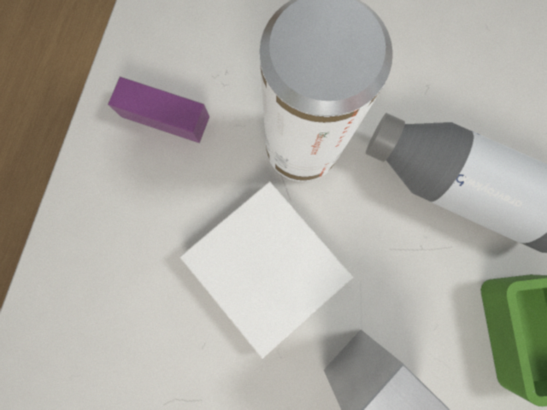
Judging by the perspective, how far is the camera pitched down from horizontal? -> 82°
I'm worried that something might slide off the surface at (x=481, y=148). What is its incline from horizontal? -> 20°
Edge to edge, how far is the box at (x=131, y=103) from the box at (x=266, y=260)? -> 6 cm
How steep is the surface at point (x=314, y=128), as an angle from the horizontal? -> 90°
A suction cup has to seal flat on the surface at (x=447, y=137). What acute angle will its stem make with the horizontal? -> 61°
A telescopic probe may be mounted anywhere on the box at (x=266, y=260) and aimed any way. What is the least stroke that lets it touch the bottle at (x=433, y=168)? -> 6 cm
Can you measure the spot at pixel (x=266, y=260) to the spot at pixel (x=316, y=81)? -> 13 cm
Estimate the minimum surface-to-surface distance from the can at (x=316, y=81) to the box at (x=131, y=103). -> 5 cm
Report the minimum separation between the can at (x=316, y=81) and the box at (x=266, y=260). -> 1 cm
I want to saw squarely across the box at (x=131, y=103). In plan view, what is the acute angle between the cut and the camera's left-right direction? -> 70°
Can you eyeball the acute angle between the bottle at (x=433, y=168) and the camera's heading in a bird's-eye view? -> 64°
